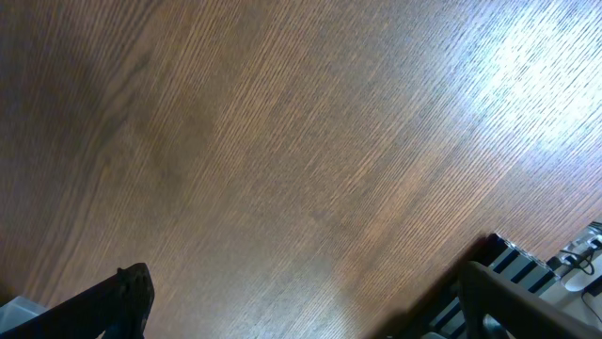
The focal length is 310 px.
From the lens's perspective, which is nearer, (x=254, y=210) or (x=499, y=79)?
(x=499, y=79)

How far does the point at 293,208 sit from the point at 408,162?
0.345 ft

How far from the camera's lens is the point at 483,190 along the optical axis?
0.838ft

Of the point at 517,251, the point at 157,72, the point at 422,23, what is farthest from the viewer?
the point at 517,251

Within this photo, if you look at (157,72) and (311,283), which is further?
(311,283)

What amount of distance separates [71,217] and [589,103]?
17.50 inches

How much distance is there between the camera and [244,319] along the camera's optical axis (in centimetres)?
32.0

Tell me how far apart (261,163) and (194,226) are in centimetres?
9.1

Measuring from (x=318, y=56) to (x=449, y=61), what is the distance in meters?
0.10

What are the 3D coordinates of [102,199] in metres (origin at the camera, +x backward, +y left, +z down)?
(-0.276, 0.179, 0.028)

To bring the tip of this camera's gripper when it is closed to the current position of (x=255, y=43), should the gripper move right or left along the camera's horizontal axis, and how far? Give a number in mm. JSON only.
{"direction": "left", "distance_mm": 31}

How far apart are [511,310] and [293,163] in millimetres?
198

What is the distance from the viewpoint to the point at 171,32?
22.2 centimetres

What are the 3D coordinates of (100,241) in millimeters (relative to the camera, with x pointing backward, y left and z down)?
(-293, 192, 71)

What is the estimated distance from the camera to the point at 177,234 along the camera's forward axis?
28.6 centimetres

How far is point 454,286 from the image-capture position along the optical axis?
28.2 centimetres

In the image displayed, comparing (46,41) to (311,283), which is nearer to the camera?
(46,41)

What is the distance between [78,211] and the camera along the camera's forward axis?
0.924 ft

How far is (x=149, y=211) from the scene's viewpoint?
278 millimetres

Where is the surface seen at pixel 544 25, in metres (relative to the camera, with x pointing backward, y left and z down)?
(-0.209, -0.170, -0.098)

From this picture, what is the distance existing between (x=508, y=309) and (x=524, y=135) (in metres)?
0.22

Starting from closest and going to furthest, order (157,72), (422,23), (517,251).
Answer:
(422,23)
(157,72)
(517,251)

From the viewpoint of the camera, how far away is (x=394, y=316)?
0.31 m

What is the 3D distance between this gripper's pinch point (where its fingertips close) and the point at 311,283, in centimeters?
21.9

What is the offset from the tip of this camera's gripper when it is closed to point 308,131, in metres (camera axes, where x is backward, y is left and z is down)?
(-0.149, -0.009, -0.064)

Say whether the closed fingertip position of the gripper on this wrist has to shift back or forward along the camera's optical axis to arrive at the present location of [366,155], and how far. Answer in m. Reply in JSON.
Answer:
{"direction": "forward", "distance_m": 0.154}

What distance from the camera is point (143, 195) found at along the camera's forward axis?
0.893ft
